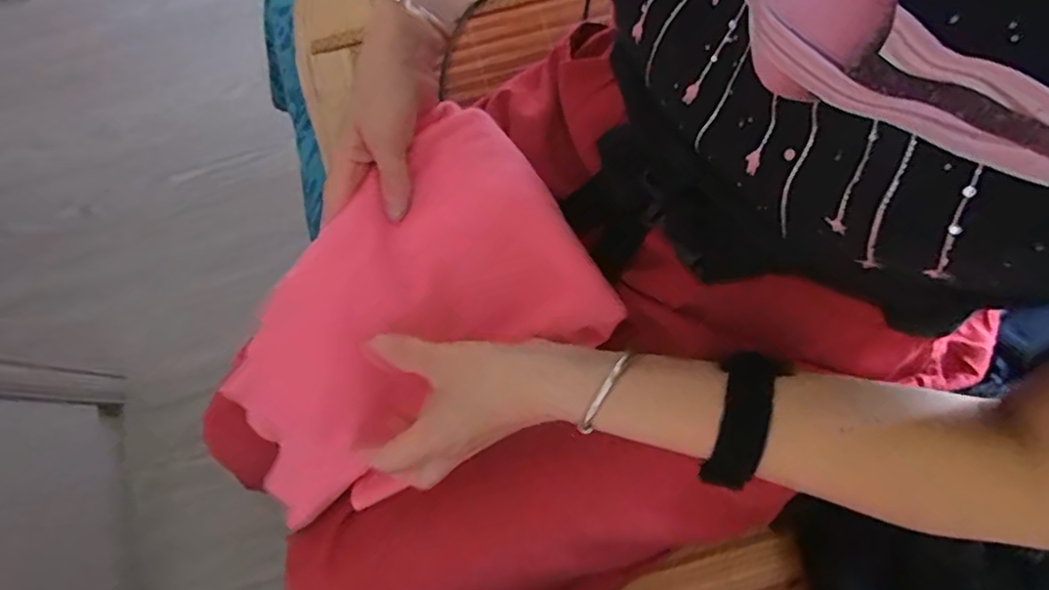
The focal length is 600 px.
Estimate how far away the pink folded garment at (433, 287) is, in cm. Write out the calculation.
Edge pixels: (248, 432), (558, 204)
True span ~ 26.6 cm
Span in pixels = sqrt((558 - 248)**2 + (432 - 204)**2) = 385 px
Distance = focal length * true span / span in pixels = 600 * 26.6 / 385 = 41.5 cm
